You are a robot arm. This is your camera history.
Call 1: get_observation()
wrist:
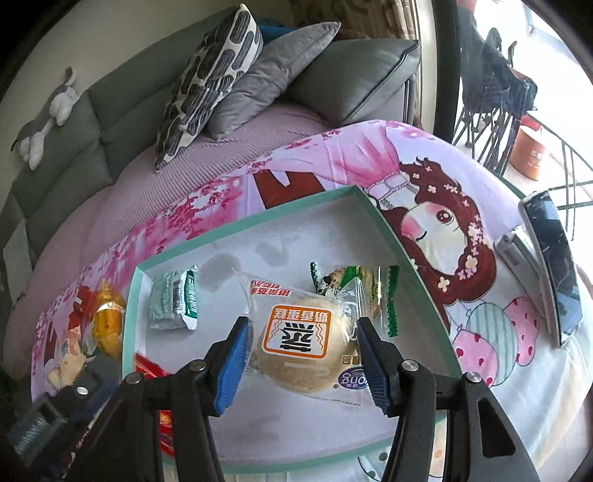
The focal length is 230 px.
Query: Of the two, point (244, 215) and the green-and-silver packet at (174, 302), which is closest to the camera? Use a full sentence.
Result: Of point (244, 215) and the green-and-silver packet at (174, 302), the camera is closer to the green-and-silver packet at (174, 302).
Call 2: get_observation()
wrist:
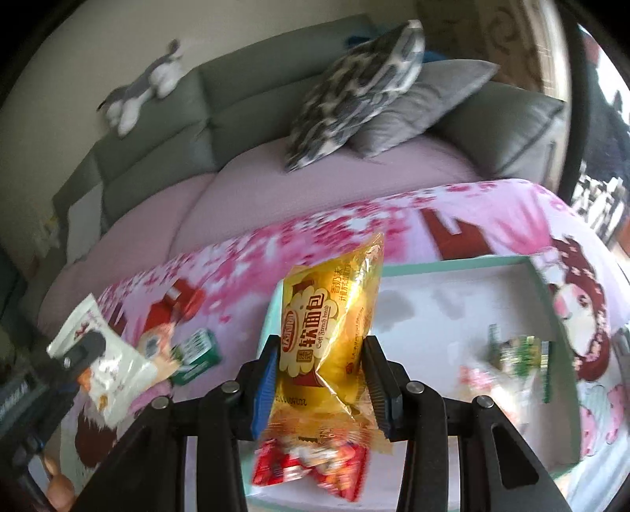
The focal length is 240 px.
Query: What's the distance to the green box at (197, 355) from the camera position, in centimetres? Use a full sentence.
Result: The green box at (197, 355) sits 24.3 cm from the camera.
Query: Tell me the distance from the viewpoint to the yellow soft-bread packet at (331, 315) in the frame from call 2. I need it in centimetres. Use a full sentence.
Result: The range from the camera to the yellow soft-bread packet at (331, 315) in the frame from call 2 is 10.3 cm.
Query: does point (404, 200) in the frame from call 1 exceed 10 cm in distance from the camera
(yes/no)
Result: yes
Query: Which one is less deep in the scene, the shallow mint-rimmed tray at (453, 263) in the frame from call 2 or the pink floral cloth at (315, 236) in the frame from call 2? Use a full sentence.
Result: Comparing the shallow mint-rimmed tray at (453, 263) in the frame from call 2 with the pink floral cloth at (315, 236) in the frame from call 2, the nearer to the camera is the shallow mint-rimmed tray.
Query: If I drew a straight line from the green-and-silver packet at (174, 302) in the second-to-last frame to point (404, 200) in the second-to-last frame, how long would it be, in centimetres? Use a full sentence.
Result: The estimated distance from point (404, 200) in the second-to-last frame to the green-and-silver packet at (174, 302) in the second-to-last frame is 28.0 cm.
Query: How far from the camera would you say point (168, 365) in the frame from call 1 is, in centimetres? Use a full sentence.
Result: Point (168, 365) in the frame from call 1 sits 19.3 cm from the camera.
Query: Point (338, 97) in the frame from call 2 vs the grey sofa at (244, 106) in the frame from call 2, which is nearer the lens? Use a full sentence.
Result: Weighing point (338, 97) in the frame from call 2 against the grey sofa at (244, 106) in the frame from call 2 for camera distance, the nearer is point (338, 97) in the frame from call 2.
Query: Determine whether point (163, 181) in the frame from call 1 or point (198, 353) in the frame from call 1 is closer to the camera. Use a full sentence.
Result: Of point (163, 181) in the frame from call 1 and point (198, 353) in the frame from call 1, the one in front from the camera's view is point (198, 353) in the frame from call 1.
